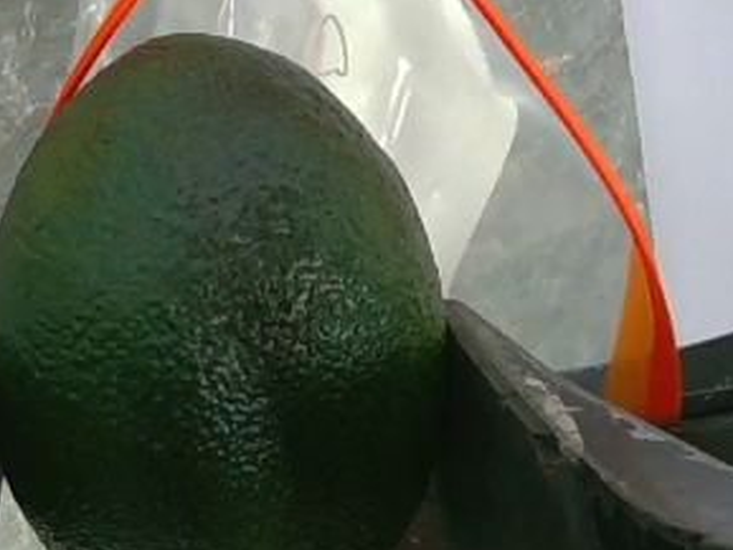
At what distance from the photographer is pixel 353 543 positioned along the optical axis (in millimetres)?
117

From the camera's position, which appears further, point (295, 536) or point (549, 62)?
point (549, 62)

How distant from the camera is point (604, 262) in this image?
635 millimetres

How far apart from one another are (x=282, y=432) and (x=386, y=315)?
0.059 feet

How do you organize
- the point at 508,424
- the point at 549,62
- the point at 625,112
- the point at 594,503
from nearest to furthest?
the point at 594,503
the point at 508,424
the point at 549,62
the point at 625,112

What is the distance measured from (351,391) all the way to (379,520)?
1.8cm

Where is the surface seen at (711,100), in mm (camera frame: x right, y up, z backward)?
(227, 118, -685)

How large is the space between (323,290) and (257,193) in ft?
0.041

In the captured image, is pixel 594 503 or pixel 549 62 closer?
pixel 594 503

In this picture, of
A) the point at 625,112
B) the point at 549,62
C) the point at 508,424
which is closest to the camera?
the point at 508,424

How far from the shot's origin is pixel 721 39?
674 mm

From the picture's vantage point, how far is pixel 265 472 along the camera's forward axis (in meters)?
0.108

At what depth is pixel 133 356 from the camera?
10.3 cm

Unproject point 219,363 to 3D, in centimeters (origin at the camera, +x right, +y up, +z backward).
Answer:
(-1.6, -0.9, -10.4)

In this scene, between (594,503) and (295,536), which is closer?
(594,503)

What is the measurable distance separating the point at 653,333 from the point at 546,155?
439mm

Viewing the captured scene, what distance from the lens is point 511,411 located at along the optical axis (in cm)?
10.7

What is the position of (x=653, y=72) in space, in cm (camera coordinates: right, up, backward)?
(19.5, 14.0, -70.1)

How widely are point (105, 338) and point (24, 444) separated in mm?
19

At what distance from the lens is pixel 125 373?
0.103 m

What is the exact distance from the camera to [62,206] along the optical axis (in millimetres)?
106

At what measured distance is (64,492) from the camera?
109 mm

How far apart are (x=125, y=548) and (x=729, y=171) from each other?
64.4 cm
